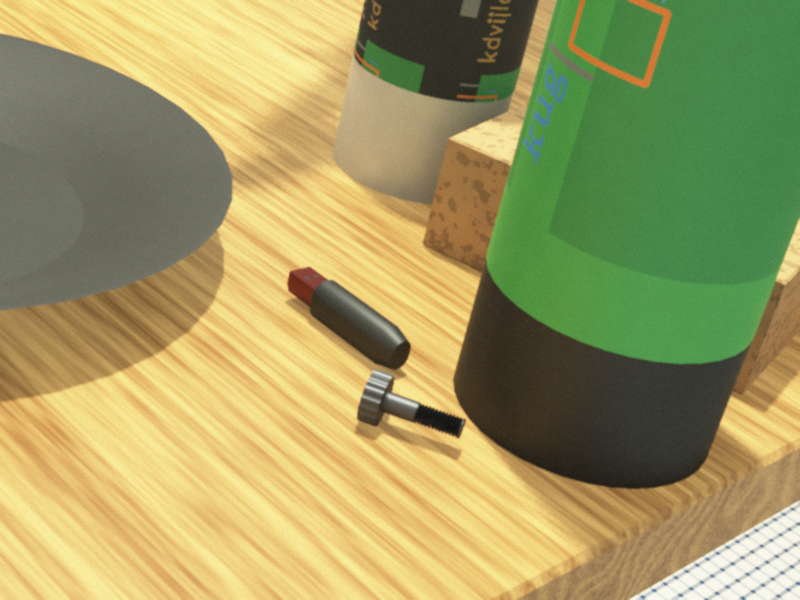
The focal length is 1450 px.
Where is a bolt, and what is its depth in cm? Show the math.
Pixel: (402, 407)
Opposite edges: (362, 393), (463, 427)
Apparent size = √((463 − 362)² + (427 − 393)²) = 107 px
Physical size ≈ 2.8 cm
Distance = focal length × physical size ÷ apparent size = 1450 × 2.8 ÷ 107 = 37.9 cm
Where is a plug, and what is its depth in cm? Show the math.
Pixel: (350, 318)
Opposite edges: (335, 333), (360, 300)
Apparent size = √((360 − 335)² + (333 − 300)²) = 41 px
Physical size ≈ 1.2 cm
Distance = focal length × physical size ÷ apparent size = 1450 × 1.2 ÷ 41 = 42.4 cm
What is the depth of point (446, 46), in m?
0.490
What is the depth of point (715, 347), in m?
0.370
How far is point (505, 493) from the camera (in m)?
0.372
